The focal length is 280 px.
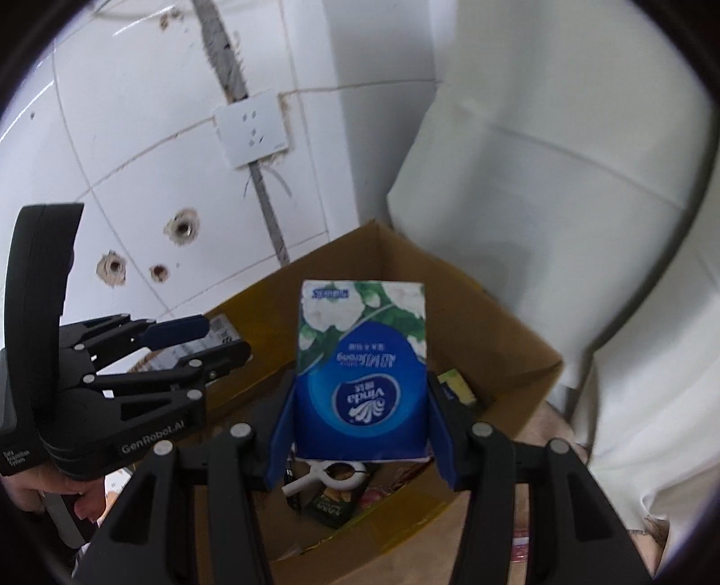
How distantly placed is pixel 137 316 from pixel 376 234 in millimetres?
390

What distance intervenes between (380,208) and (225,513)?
308mm

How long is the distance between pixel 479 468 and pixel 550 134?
0.460ft

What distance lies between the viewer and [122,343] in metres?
0.095

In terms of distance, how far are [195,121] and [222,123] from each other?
0.118 feet

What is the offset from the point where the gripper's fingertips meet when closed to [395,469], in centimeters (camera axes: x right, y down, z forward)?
(3.7, 13.6, 13.4)

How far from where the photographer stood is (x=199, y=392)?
0.352 feet

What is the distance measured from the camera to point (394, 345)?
0.101 meters

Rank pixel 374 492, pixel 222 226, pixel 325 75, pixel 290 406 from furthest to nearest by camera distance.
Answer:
pixel 222 226, pixel 374 492, pixel 325 75, pixel 290 406

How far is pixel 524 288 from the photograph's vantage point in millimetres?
180

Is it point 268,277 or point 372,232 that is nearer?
point 268,277

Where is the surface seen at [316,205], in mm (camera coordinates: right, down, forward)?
(-66, -158, 401)

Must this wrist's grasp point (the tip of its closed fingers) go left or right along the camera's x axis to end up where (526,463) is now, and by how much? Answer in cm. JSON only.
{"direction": "right", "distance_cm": 4.8}

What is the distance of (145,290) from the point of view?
32.8cm

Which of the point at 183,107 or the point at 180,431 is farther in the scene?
the point at 183,107

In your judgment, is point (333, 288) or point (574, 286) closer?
point (333, 288)

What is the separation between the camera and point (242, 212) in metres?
0.346

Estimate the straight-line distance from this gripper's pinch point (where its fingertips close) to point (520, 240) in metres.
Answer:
0.131

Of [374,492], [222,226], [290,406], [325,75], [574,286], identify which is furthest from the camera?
[222,226]

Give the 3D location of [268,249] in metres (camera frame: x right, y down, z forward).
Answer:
(-0.143, -0.094, 0.410)

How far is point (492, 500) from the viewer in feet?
0.155

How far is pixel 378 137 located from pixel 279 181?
0.166 m

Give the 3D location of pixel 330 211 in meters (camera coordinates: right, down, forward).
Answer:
(-0.042, -0.141, 0.380)

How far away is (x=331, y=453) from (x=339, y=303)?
0.187 ft

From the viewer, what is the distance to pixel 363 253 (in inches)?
11.70

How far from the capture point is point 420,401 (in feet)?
0.315

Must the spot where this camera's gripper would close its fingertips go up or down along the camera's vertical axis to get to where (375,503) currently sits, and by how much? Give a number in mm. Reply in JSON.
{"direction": "down", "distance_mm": 162}
